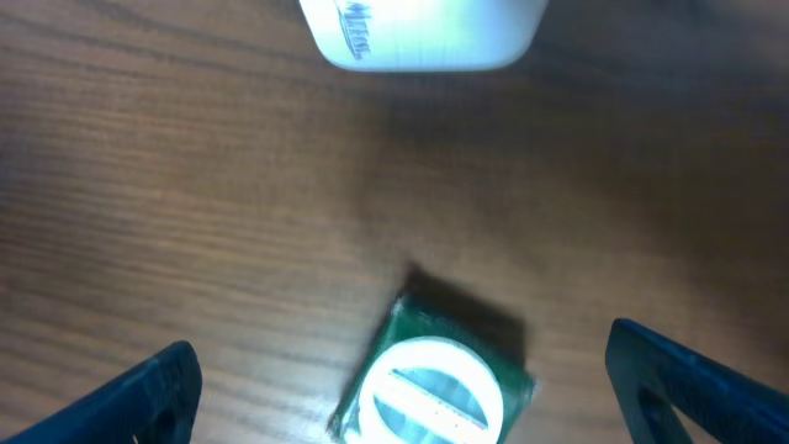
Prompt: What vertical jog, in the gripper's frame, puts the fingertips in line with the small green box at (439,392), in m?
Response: 0.055 down

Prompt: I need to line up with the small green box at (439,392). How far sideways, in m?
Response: 0.019 to the right

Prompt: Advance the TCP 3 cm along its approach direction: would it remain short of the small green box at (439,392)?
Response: yes

